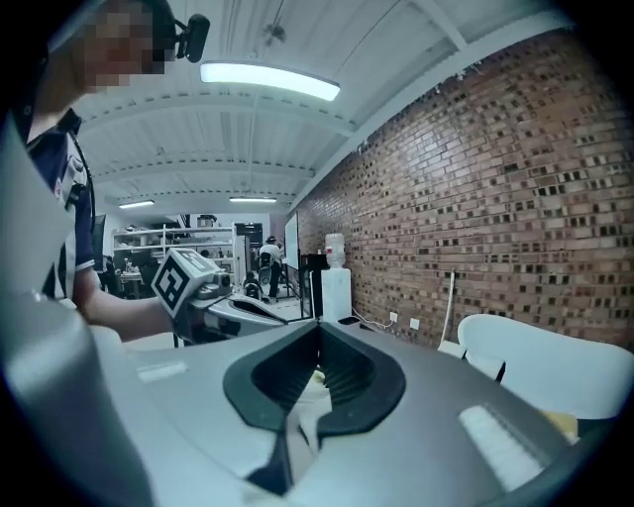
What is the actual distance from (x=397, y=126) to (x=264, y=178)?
10.078ft

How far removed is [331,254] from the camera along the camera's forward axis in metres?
1.86

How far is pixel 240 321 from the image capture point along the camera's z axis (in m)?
0.15

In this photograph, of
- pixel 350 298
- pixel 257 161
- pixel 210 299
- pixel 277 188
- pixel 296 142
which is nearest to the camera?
pixel 210 299

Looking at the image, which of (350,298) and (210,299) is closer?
(210,299)

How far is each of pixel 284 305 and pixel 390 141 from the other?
3084 millimetres

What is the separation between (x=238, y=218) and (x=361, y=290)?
4.44 metres

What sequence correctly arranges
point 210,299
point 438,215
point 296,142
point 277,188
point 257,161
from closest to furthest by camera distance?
1. point 210,299
2. point 438,215
3. point 296,142
4. point 257,161
5. point 277,188

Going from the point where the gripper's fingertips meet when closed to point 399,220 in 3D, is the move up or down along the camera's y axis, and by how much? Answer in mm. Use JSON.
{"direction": "up", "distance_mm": 326}

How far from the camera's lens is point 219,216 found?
424.8 centimetres

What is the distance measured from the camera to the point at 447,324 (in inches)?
32.61

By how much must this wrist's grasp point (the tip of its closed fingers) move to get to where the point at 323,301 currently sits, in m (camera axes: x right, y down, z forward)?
(0.049, 0.642, 1.829)

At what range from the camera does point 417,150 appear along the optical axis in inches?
40.24

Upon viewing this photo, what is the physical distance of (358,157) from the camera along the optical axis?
173.1 cm

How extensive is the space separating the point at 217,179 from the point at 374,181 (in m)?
3.52

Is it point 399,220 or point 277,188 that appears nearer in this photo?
point 399,220

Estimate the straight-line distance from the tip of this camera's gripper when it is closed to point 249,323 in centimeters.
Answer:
9.2

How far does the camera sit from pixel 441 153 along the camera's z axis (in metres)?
0.85

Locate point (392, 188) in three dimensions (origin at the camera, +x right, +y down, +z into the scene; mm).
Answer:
(709, -597, 1324)

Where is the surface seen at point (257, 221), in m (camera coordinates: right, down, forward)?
(-2.099, -0.940, 4.707)

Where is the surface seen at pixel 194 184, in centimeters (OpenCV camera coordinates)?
(-315.9, -163.5, 293.8)

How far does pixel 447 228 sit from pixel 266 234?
4.80 metres

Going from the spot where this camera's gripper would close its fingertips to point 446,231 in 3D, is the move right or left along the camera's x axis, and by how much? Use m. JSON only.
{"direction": "right", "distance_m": 0.933}

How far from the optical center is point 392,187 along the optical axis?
1324 millimetres

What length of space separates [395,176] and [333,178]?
1.25 meters

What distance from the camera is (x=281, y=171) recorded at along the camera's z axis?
9.486ft
